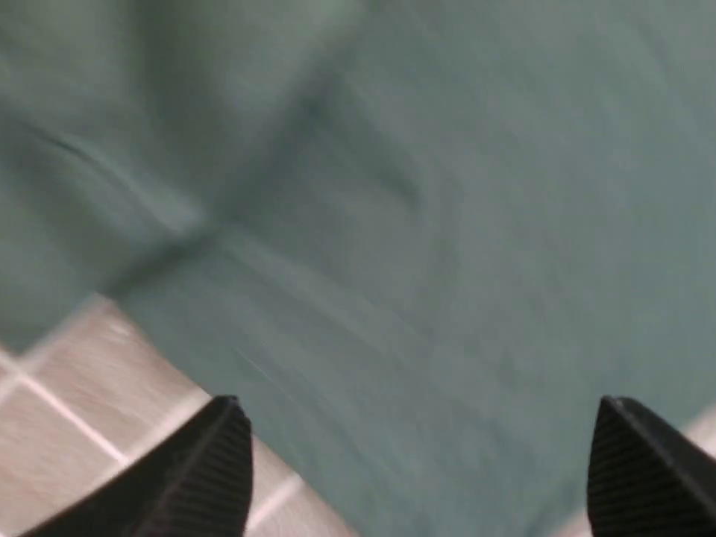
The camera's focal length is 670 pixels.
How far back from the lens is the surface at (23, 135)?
It's roughly 17.2 centimetres from the lens.
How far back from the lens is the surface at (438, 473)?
It's roughly 19.6 centimetres from the lens.
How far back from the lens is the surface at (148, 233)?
It's roughly 17.8 centimetres from the lens.
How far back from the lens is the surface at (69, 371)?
It's roughly 19.1 centimetres from the lens.
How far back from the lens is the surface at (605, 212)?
It's roughly 17.4 centimetres from the lens.
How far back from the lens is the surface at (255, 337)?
It's roughly 18.4 centimetres from the lens.
